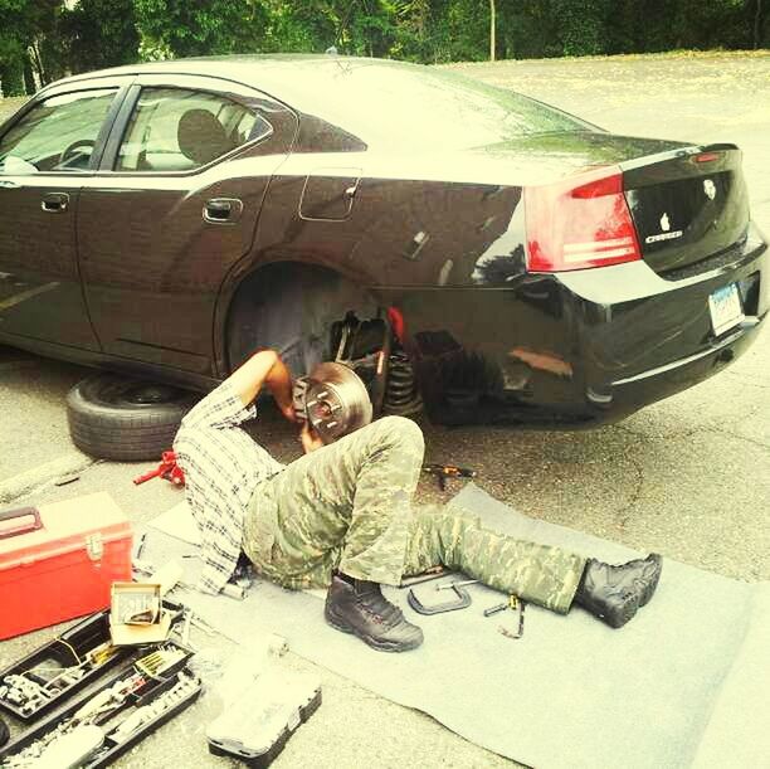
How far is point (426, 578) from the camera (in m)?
3.04
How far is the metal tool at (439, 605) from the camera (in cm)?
288.5
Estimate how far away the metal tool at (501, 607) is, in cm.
287.1
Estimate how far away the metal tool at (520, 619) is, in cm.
274.4
